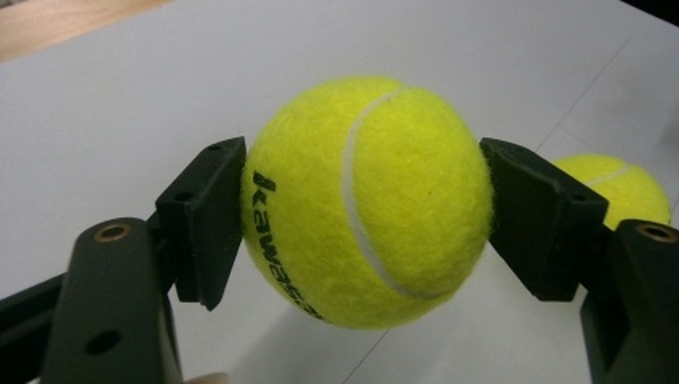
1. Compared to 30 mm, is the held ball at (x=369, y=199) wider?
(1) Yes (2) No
1
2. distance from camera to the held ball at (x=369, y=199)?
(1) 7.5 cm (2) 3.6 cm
1
